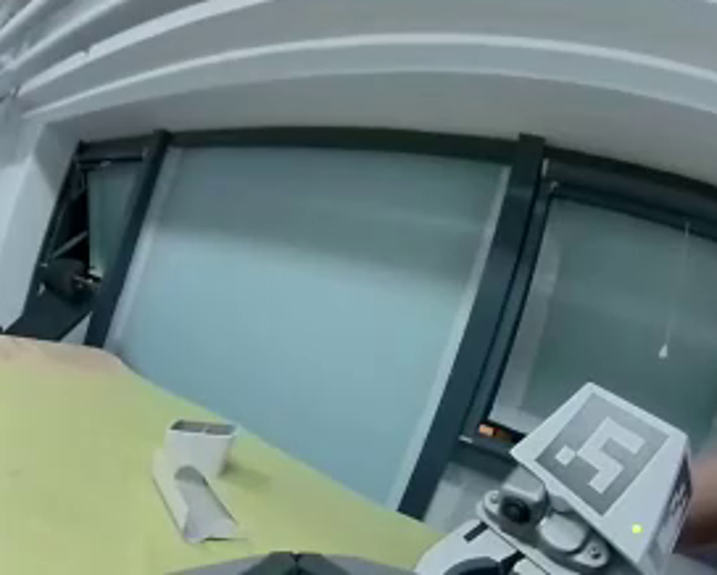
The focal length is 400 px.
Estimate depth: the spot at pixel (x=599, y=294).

121.0cm

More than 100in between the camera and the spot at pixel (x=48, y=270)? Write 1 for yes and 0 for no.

0

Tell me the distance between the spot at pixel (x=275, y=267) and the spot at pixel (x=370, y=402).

63.0cm

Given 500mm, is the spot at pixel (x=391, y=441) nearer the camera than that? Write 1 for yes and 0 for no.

0

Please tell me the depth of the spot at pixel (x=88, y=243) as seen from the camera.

230.0cm

